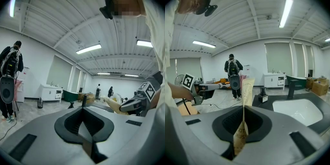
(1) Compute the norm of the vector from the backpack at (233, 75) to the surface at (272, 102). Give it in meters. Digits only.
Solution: 1.25
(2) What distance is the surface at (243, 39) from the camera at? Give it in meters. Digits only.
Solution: 2.24
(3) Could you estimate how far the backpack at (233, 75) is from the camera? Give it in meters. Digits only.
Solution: 1.40
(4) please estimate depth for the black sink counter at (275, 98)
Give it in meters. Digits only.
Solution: 0.48
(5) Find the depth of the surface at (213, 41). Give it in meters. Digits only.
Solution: 1.73
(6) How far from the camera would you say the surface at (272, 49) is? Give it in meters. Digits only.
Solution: 2.21
